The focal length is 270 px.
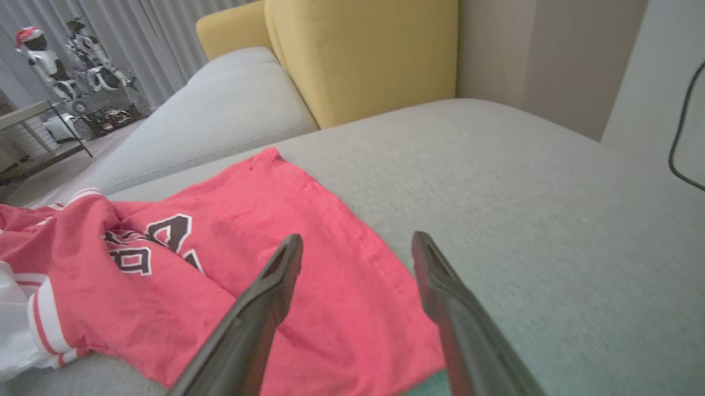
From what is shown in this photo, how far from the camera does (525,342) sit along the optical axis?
0.160m

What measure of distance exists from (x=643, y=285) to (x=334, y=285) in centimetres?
20.5

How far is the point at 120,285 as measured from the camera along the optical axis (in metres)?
0.198

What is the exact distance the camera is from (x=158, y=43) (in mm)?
2858

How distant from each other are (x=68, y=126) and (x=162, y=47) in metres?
1.258

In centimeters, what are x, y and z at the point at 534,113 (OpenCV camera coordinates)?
(33.8, -20.0, 49.8)

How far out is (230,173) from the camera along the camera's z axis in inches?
13.15

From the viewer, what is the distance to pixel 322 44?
0.493 m

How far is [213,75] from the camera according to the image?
4.360ft

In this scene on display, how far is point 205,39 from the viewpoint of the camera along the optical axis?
2333 mm

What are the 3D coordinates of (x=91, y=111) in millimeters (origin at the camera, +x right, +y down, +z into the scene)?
(-2524, -1054, 2513)

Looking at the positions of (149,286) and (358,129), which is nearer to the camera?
(149,286)

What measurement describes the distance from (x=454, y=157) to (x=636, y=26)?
0.512 metres

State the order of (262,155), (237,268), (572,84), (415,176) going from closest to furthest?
(237,268) < (415,176) < (262,155) < (572,84)

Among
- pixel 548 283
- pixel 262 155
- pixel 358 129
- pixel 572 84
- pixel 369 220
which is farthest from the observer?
pixel 572 84

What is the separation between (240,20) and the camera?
2.267 metres

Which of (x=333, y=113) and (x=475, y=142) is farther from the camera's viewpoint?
(x=333, y=113)

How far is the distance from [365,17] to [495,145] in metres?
0.346

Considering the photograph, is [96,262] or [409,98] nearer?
[96,262]

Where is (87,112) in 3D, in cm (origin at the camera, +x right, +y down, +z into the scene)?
(-253.4, -103.2, 248.3)

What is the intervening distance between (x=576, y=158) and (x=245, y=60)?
1.877 meters

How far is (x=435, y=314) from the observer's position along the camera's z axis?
8.5 centimetres

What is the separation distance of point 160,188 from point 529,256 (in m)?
0.453
